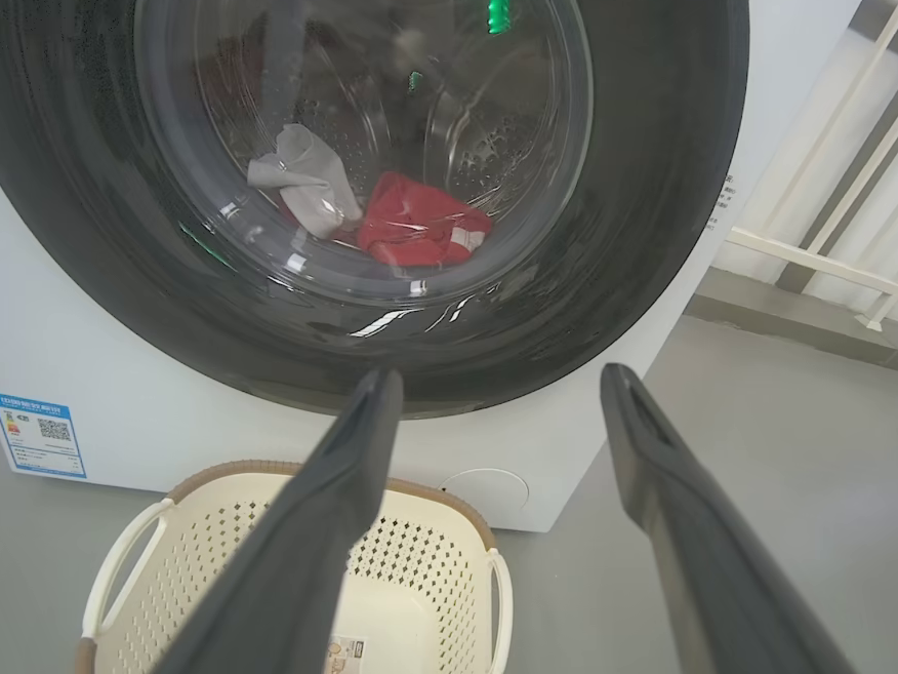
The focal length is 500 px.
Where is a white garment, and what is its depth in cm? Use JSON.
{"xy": [300, 169], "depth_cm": 46.3}
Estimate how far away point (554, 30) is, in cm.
34.7
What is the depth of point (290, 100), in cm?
44.4
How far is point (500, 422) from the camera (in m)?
0.52
